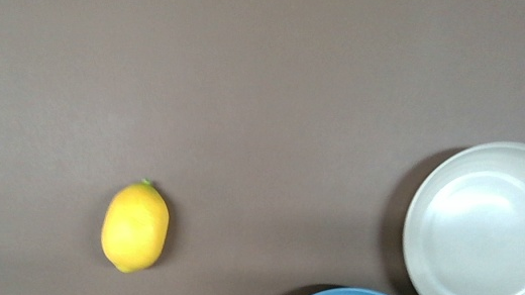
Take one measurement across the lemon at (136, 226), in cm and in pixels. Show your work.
Real size ≈ 5.7 cm
Opposite edges: (104, 220), (166, 232)
Apparent size = √((166 − 104)² + (232 − 220)²) = 63 px
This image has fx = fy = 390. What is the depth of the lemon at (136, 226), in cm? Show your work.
Depth = focal length × real size / apparent size = 390 × 5.7 / 63 = 35.3 cm
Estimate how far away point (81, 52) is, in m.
0.419
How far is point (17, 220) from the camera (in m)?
0.423
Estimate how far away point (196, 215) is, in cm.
42.2
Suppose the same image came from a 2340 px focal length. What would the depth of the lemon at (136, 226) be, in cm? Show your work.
Depth = focal length × real size / apparent size = 2340 × 5.7 / 63 = 211.7 cm
